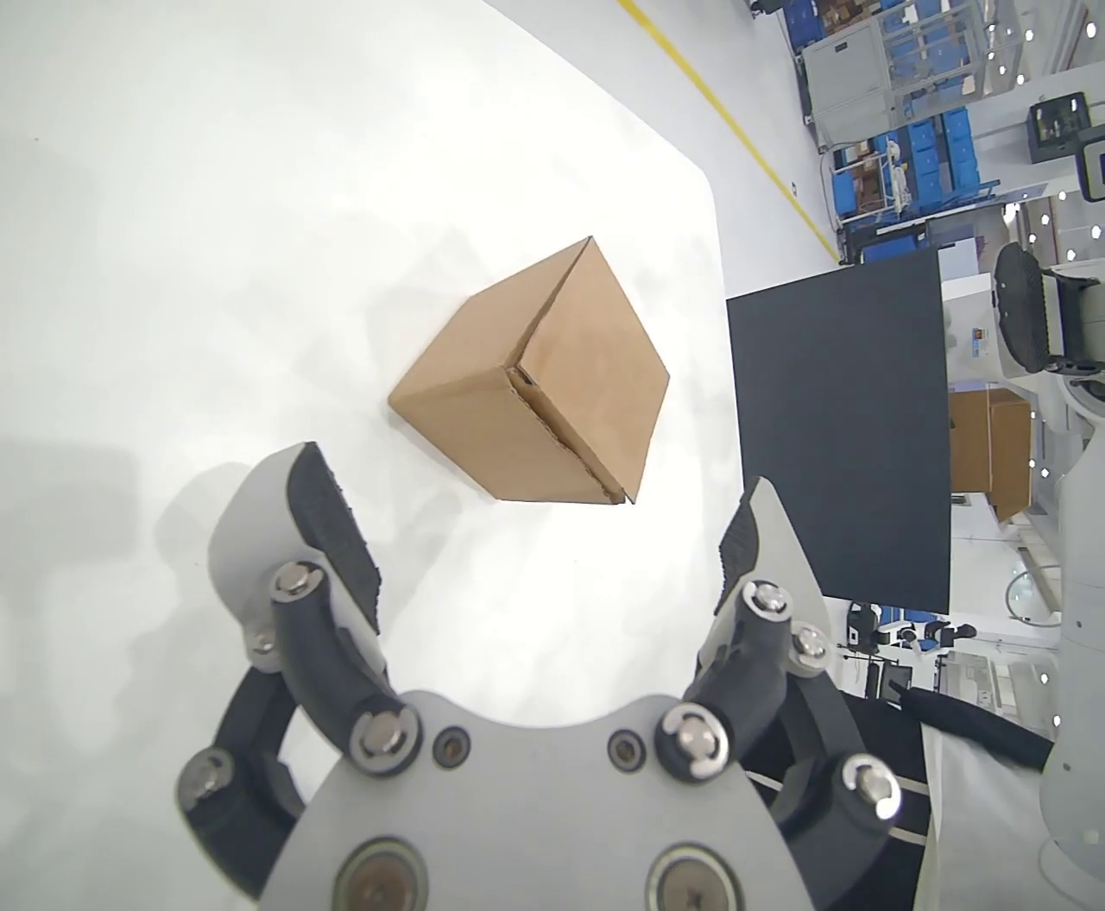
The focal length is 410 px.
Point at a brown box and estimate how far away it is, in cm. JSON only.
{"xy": [542, 387], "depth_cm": 13.5}
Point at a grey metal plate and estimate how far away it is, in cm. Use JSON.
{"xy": [535, 824], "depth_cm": 5.1}
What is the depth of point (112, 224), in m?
0.12
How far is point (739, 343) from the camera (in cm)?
99.2
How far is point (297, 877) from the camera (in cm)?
4.6
